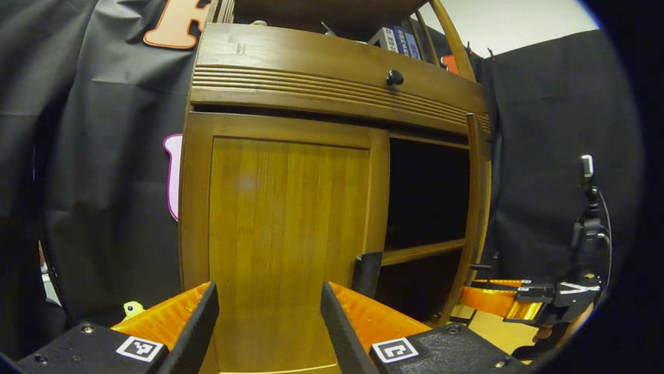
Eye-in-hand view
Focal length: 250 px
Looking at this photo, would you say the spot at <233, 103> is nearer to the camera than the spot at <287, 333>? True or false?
true
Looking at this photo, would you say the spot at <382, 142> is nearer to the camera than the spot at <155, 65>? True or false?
true
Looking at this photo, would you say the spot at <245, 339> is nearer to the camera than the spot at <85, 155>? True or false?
true
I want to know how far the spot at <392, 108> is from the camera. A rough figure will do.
13in or so.
